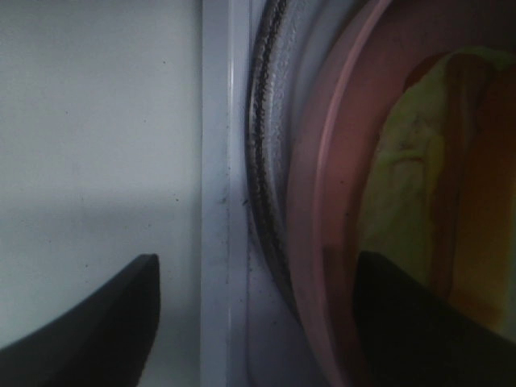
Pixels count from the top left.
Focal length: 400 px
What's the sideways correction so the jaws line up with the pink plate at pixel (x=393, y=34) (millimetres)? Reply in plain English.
The left/right gap between the gripper fingers and the pink plate measures 57 millimeters right.
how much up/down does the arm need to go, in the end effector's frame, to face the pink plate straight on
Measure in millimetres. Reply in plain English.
In tool coordinates, the vertical delta from the gripper's pointing axis to the pink plate is 68 millimeters up.
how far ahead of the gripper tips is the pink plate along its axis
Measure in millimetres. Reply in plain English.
Looking down the gripper's axis, the fingertips are behind the pink plate by 74 millimeters.
